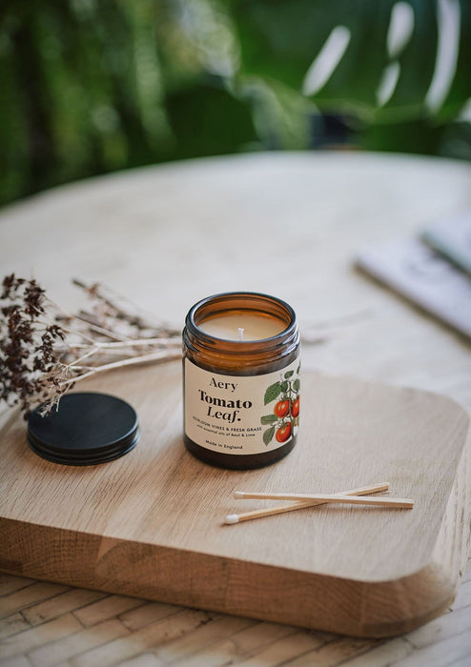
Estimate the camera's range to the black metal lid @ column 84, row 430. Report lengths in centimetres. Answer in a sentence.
The range from the camera to the black metal lid @ column 84, row 430 is 65.1 centimetres.

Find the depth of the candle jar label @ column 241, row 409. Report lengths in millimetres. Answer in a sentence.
Measured from the camera, the candle jar label @ column 241, row 409 is 606 millimetres away.

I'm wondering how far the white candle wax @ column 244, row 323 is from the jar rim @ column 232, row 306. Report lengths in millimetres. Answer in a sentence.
The distance of the jar rim @ column 232, row 306 from the white candle wax @ column 244, row 323 is about 14 millimetres.

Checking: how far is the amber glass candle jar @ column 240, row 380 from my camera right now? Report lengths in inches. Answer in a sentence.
The z-distance from the camera to the amber glass candle jar @ column 240, row 380 is 23.6 inches.

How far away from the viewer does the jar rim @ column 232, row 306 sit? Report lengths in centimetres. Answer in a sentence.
The jar rim @ column 232, row 306 sits 65.7 centimetres from the camera.

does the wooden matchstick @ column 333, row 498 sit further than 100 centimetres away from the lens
nope

